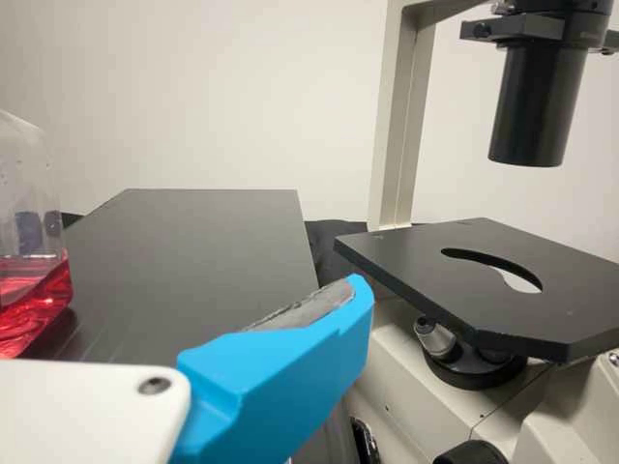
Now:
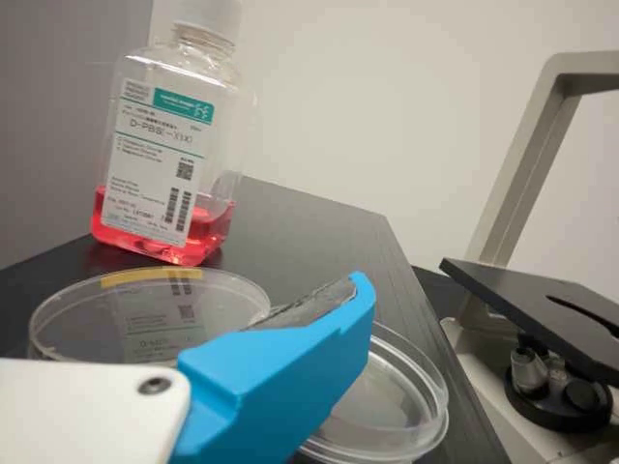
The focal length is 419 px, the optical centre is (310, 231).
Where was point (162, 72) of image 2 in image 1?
out of view
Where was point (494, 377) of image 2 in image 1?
[414, 343]
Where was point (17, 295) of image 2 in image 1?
out of view
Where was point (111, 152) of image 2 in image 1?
out of view
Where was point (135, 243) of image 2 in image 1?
out of view
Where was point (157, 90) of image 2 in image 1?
out of view
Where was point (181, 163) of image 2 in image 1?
out of view
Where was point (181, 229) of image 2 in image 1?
out of view
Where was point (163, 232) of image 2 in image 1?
out of view
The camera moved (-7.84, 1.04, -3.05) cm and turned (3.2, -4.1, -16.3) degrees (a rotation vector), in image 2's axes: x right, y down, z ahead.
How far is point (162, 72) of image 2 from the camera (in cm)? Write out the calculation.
Match in image 1: out of view, so can't triangulate
Estimated depth ≈ 23.2 cm
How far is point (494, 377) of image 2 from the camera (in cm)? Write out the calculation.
Match in image 1: (414, 343)
Lens distortion: small
Corrected for the turn = (414, 343) rotated by (-3.2, 4.1, 16.3) degrees = (408, 401)
Parallax in x = 408 - 494 = -86 px
Pixels from centre = 408 - 310 = 98 px
Depth = (focal length × move right - pixels from centre × move ahead) / parallax = (419 × (-7.84) - 98 × (-3.05)) / (-86) = (-3284.96 - (-298.9)) / (-86) = -2986.06 / (-86) = 34.7 cm
